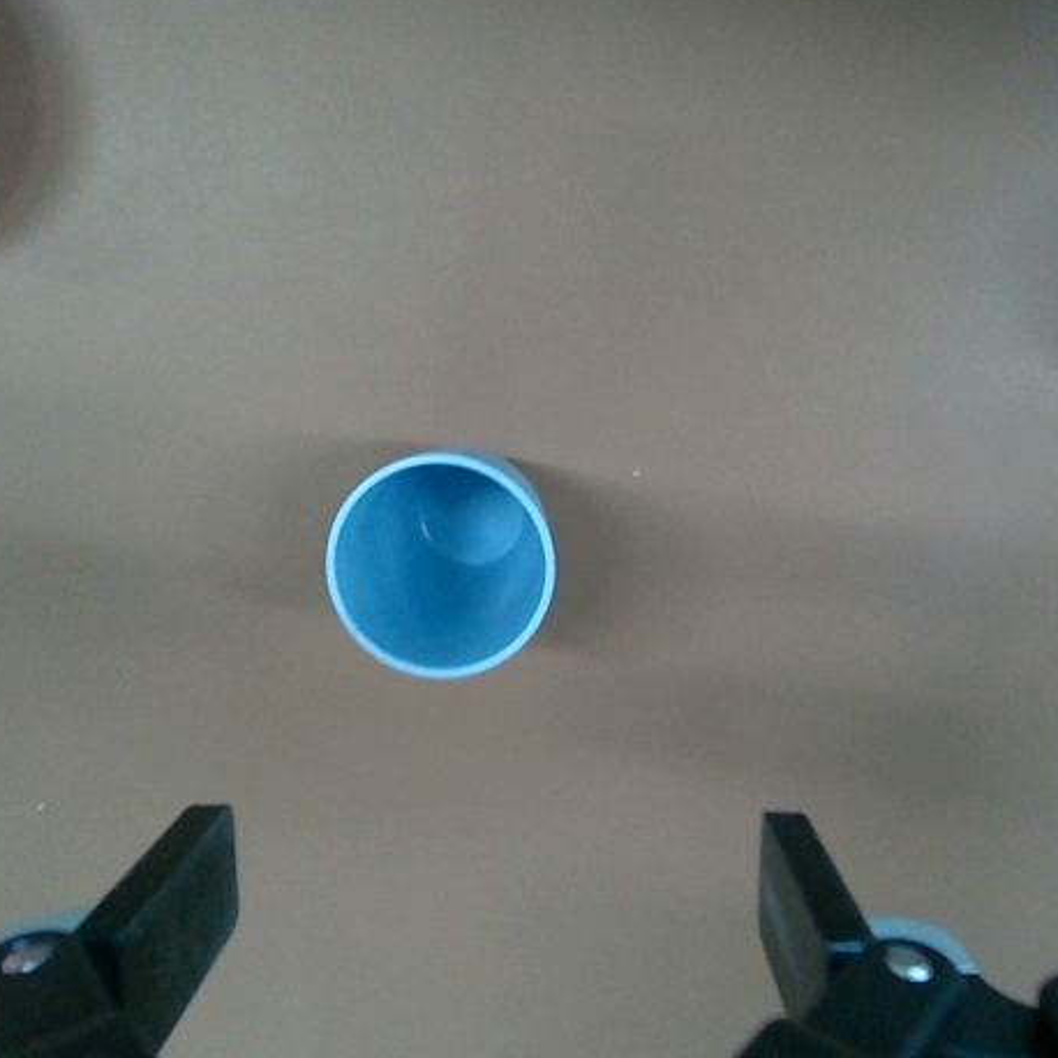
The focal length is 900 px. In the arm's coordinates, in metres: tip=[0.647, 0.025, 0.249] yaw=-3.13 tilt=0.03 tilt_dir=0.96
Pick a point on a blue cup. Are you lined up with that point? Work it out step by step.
Blue cup: pixel (444, 539)
Where the gripper would land: (538, 614)
Gap right in the image ≈ -0.046 m
Gap up in the image ≈ 0.010 m
Image right, in the arm's axes = (cos(yaw), sin(yaw)) = (cos(-3.13), sin(-3.13)) = (-1.000, -0.012)
Image up, in the arm's axes = (-sin(yaw), cos(yaw)) = (0.012, -1.000)
Move = gap right * image right + gap up * image up = -0.046 * (-1.000, -0.012) + 0.010 * (0.012, -1.000) = (0.046, -0.009) m
Target = tip + move = (0.647, 0.025) + (0.046, -0.009) = (0.693, 0.016) m
Length of the move = sqrt(0.046^2 + (-0.009)^2) = 0.047 m
Lined up (within 0.02 m)? 0.047 >= 0.02, so no
